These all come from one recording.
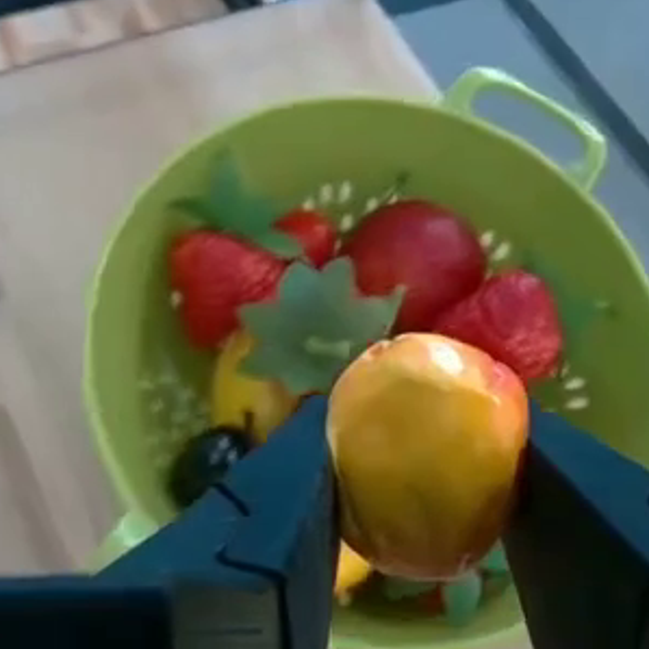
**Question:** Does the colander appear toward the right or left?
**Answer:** right

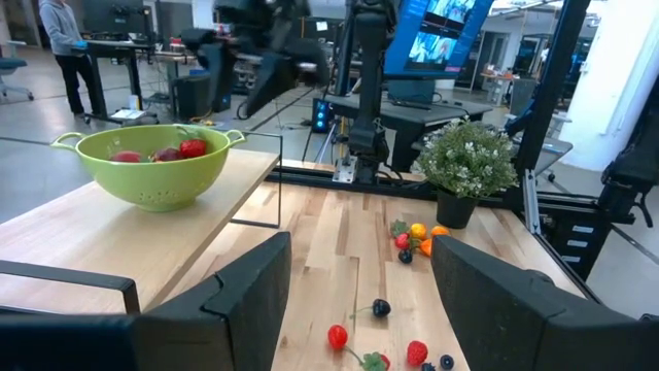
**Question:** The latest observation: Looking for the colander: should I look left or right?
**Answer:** left

